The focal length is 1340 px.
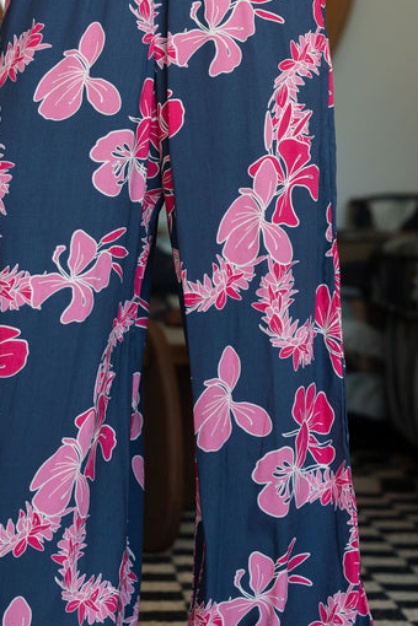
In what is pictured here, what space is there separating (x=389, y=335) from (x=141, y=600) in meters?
1.38

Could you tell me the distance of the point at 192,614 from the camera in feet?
4.68

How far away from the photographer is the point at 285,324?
137 cm

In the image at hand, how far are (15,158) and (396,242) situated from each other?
1.93m

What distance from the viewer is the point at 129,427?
56.7 inches

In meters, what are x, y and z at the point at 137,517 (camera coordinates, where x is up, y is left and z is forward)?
(-0.22, 0.08, 1.48)

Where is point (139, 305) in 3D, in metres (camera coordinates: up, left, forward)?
(0.01, 0.07, 1.43)

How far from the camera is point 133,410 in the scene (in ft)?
4.78

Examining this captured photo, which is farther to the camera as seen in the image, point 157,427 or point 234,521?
point 157,427

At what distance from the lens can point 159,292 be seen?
3313 mm

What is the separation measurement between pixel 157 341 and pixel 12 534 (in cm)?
100

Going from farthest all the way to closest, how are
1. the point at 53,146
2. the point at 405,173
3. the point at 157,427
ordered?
the point at 405,173
the point at 157,427
the point at 53,146

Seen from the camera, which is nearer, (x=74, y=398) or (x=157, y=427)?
(x=74, y=398)

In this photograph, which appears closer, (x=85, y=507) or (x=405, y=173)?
(x=85, y=507)

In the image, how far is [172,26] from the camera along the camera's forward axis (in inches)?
52.3

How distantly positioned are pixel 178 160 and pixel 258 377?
0.24 meters

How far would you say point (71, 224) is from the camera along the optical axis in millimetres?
1323

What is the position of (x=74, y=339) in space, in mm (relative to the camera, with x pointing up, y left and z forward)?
(-26, 133, 1326)

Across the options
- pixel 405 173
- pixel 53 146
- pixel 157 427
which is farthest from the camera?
pixel 405 173

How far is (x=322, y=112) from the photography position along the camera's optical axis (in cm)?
139

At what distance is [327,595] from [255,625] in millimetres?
82

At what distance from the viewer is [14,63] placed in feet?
4.42

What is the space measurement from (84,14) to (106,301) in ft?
0.95
